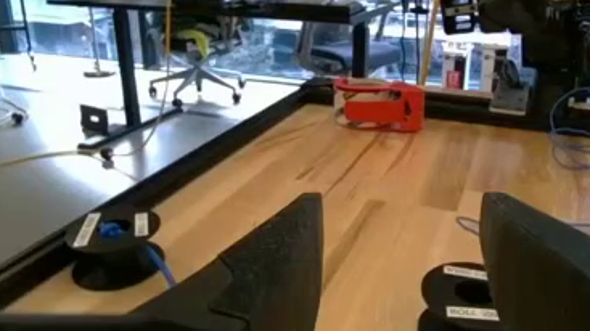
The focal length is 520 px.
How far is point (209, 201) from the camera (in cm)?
51.2
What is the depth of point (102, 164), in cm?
256.2
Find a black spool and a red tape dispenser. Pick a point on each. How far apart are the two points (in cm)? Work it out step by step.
Black spool: pixel (458, 330), depth ≈ 32.1 cm
Red tape dispenser: pixel (380, 105), depth ≈ 69.8 cm
Gap in the image plane ≈ 15.7 cm
Depth gap = 69.8 - 32.1 = 37.7 cm
Total distance = √(gap in the image plane² + depth gap²) = √(15.7² + 37.7²) = 40.8 cm
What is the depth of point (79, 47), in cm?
437.2
